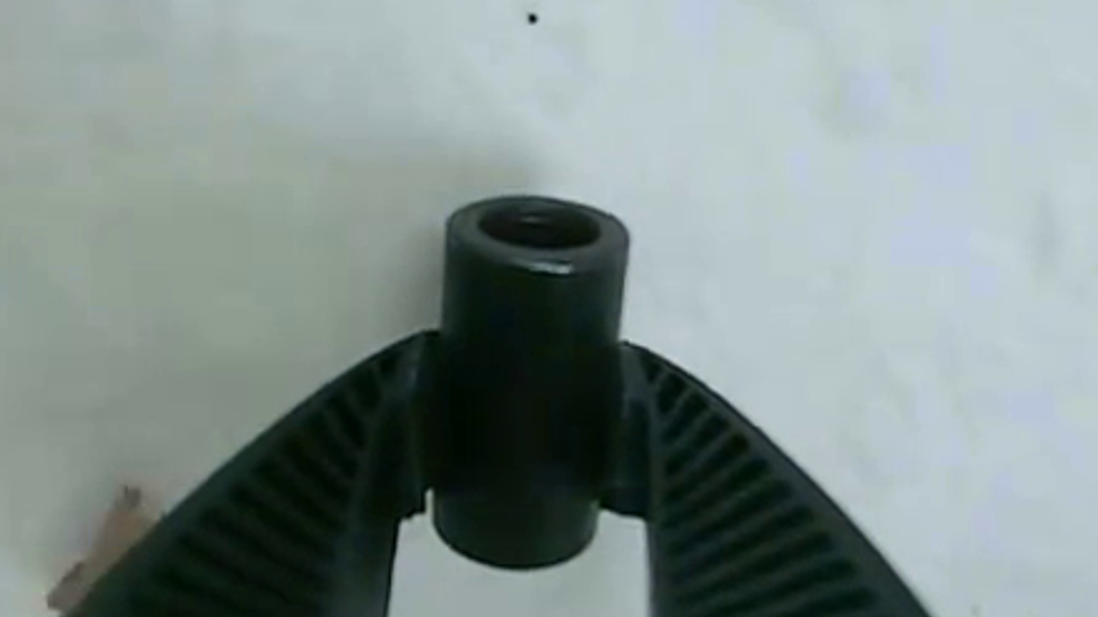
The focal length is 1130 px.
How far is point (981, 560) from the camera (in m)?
0.142
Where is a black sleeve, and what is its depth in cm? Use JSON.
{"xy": [530, 352], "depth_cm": 11.2}
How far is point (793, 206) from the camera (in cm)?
12.7
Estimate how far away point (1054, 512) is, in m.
0.140
